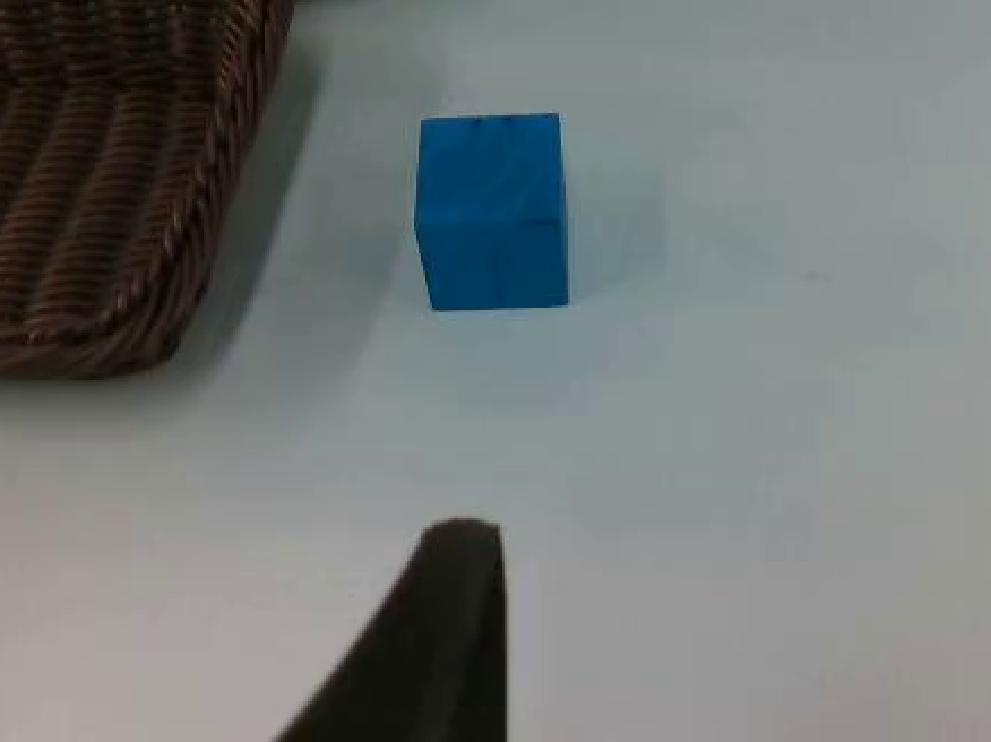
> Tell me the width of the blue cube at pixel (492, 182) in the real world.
0.049 metres
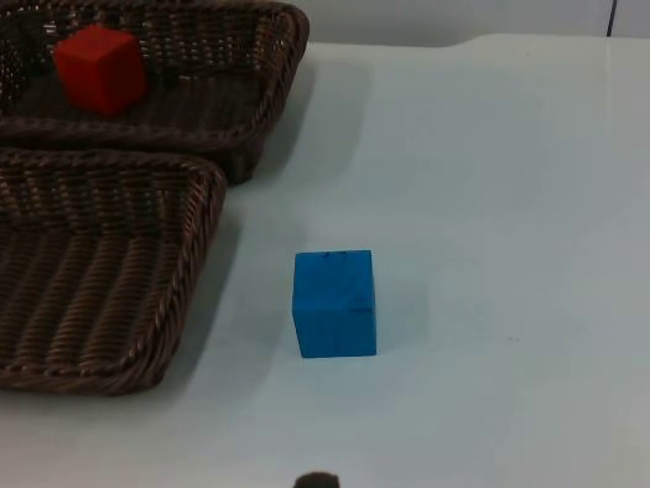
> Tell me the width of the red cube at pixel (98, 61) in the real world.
0.069 metres
